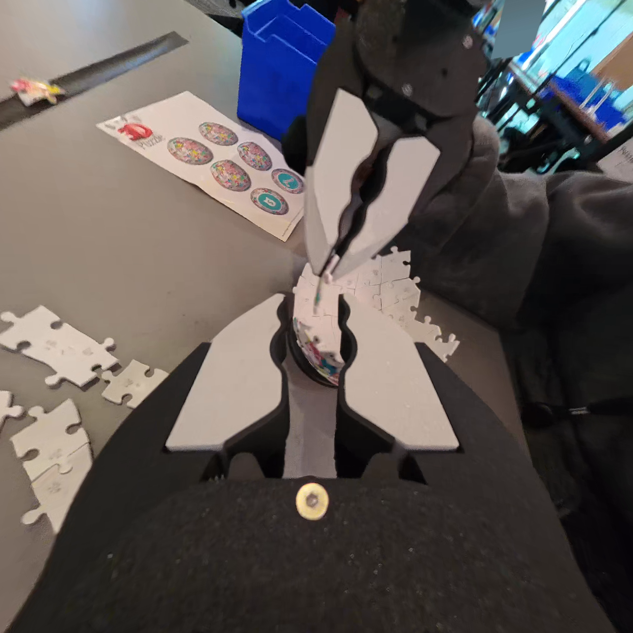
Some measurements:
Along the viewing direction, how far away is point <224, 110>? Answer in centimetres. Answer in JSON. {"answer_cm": 36.1}
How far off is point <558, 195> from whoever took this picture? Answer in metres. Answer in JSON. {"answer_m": 0.339}
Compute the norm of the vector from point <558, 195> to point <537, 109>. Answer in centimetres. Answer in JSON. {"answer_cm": 291.9}
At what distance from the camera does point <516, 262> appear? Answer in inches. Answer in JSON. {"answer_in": 13.5}
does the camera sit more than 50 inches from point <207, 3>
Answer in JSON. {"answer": true}
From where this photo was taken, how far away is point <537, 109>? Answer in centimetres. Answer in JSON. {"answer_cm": 223.4}
